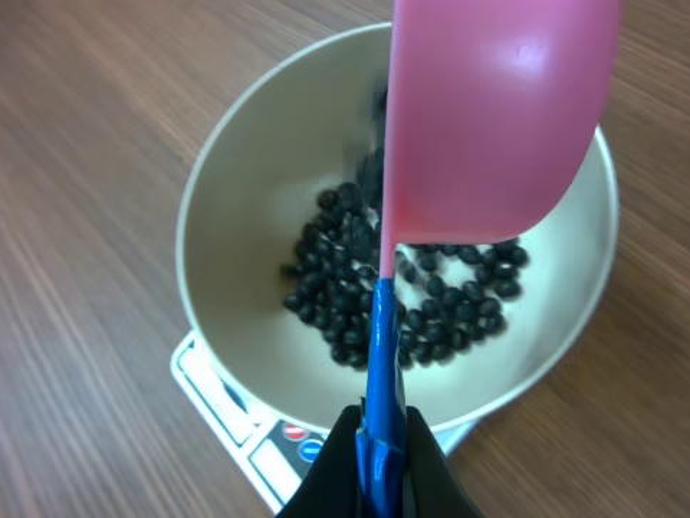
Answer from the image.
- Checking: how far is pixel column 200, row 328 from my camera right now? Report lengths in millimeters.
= 182
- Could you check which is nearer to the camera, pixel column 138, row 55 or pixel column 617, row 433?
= pixel column 617, row 433
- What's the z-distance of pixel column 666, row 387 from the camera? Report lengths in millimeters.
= 208
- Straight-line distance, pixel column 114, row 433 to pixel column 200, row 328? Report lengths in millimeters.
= 171
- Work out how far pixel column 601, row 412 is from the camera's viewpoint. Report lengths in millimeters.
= 214
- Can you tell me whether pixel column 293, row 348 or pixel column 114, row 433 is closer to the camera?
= pixel column 293, row 348
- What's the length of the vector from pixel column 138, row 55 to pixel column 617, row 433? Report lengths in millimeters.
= 441
